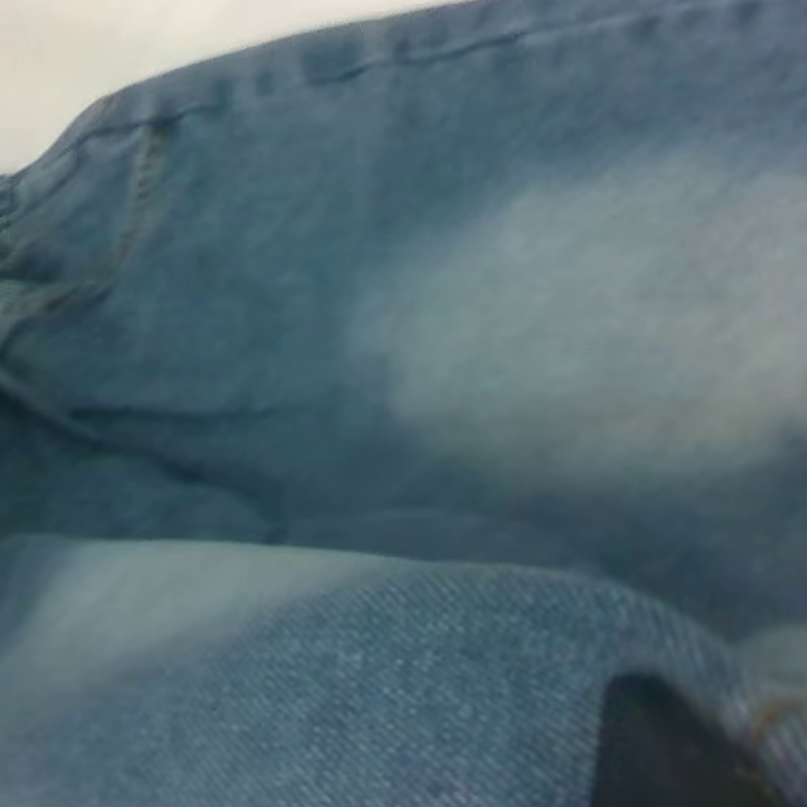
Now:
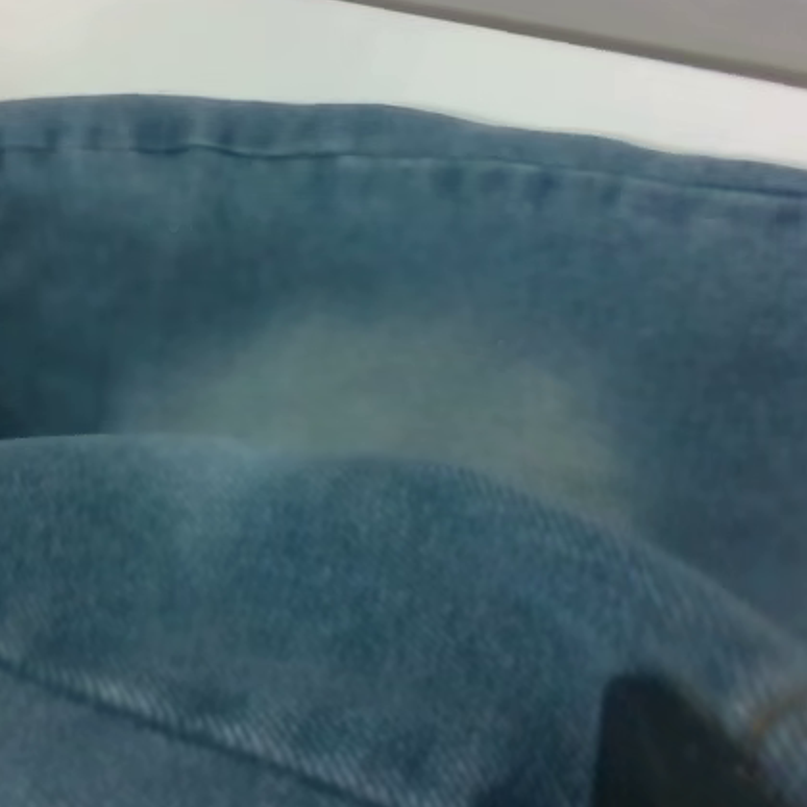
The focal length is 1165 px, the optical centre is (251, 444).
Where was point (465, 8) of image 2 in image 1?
out of view
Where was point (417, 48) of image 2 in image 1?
out of view
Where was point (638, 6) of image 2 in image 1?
out of view
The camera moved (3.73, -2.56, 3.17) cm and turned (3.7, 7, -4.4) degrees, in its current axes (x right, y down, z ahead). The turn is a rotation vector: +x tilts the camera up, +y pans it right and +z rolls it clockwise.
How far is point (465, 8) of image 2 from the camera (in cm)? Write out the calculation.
Match in image 1: out of view, so can't triangulate
Estimated depth ≈ 45.6 cm
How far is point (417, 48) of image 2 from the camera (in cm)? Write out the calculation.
Match in image 1: out of view, so can't triangulate
Estimated depth ≈ 43.4 cm
